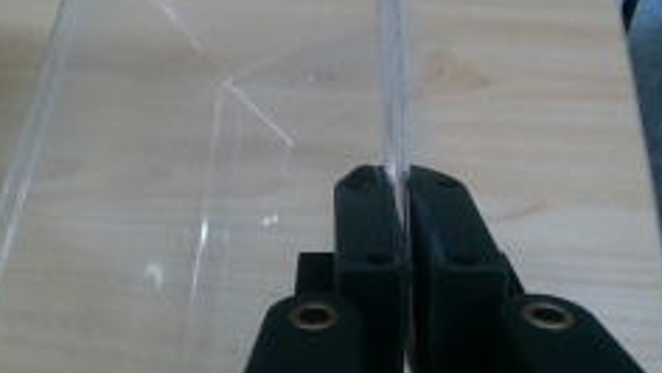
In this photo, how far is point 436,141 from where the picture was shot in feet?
0.812

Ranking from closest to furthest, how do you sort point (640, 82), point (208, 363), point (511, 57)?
point (208, 363), point (511, 57), point (640, 82)

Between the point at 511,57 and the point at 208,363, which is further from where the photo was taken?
the point at 511,57

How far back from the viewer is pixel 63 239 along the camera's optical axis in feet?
0.751

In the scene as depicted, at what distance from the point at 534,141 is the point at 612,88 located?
0.048 meters

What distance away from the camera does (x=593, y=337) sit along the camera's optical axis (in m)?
0.068

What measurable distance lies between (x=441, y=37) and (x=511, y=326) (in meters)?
0.229

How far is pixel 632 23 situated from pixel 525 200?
1.148 meters

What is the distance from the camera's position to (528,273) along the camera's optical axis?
0.704ft

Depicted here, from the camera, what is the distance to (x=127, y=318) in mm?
214

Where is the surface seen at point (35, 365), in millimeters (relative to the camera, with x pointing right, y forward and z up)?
(-99, 204, -60)

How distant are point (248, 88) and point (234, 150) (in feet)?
0.107

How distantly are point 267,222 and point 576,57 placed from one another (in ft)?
0.516

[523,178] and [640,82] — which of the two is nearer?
[523,178]

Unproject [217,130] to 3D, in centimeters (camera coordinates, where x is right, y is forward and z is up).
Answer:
(-4.7, 25.6, 2.3)

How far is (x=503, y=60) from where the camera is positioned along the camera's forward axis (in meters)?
0.273

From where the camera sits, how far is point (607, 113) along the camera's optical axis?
0.254 m

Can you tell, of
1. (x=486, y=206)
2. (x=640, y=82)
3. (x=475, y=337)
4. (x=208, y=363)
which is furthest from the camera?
(x=640, y=82)

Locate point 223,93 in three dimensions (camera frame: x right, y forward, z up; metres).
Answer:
(-0.047, 0.267, 0.040)

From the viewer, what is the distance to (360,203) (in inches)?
3.79

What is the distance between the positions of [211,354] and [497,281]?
0.503 ft

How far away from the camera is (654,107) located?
3.556 feet

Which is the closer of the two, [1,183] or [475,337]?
[475,337]
